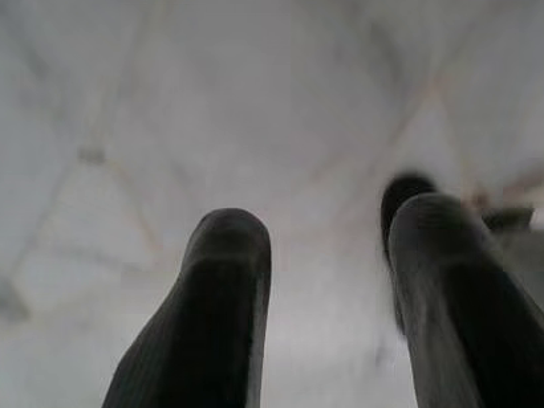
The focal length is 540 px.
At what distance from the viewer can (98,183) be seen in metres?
0.66

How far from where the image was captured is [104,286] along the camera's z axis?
682mm

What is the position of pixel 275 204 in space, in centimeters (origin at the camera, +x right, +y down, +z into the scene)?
(0.5, 0.1, 63.1)

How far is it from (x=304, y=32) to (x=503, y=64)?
0.22 meters

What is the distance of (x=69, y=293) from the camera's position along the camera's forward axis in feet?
2.27

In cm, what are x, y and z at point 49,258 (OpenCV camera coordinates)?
(-27.7, 6.9, 68.7)

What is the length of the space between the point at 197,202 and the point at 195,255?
56.9cm

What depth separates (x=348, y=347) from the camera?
2.112ft

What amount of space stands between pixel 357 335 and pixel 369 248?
0.354ft

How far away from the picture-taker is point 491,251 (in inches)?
3.11

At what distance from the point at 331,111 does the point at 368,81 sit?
5.3cm

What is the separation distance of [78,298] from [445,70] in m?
0.52

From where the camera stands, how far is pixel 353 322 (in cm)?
63.8

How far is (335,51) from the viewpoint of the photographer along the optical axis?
596 mm

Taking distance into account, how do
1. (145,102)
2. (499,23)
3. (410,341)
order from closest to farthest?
(410,341) → (499,23) → (145,102)

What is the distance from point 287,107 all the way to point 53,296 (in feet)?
1.25

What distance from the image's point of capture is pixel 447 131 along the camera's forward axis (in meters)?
0.59

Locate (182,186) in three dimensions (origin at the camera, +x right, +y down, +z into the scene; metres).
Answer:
(-0.105, -0.021, 0.646)

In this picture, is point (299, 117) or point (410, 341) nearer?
point (410, 341)

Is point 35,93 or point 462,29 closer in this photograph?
point 462,29

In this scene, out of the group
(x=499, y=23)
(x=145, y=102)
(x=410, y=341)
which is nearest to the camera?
(x=410, y=341)

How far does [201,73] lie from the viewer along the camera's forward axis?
621 mm

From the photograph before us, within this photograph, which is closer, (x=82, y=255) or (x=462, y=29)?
(x=462, y=29)
